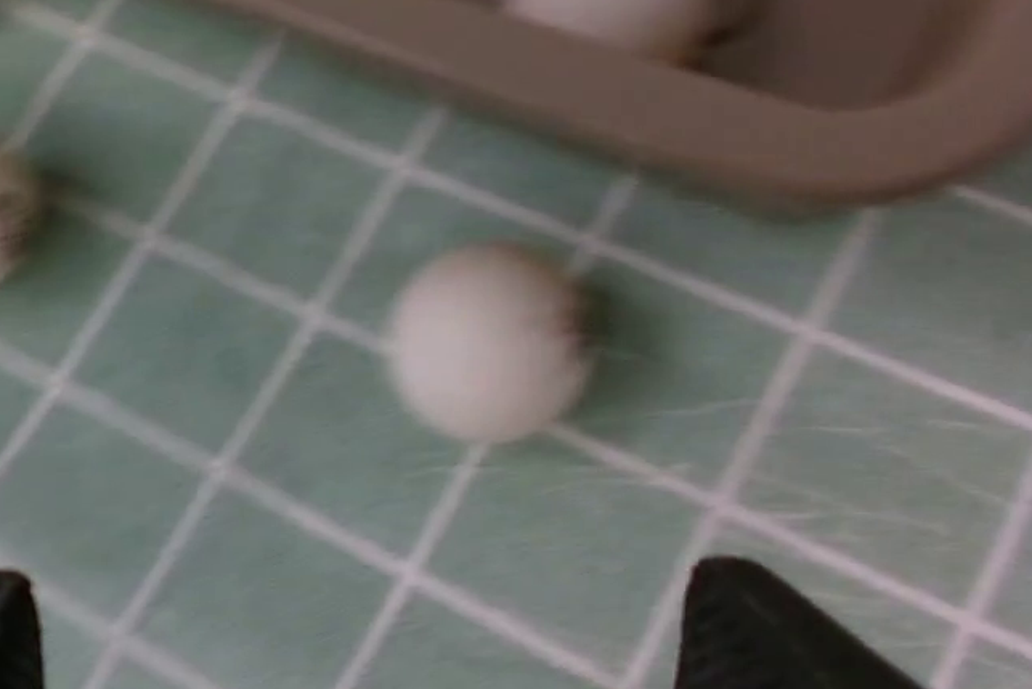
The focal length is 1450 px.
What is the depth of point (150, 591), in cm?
27.9
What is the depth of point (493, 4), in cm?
30.9
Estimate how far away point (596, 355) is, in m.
0.273
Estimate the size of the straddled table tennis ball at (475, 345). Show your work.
Physical size ≈ 3.7 cm
Opposite edges: (389, 357), (585, 330)
Size in pixels = sqrt((585 - 389)^2 + (357 - 330)^2) = 198 px
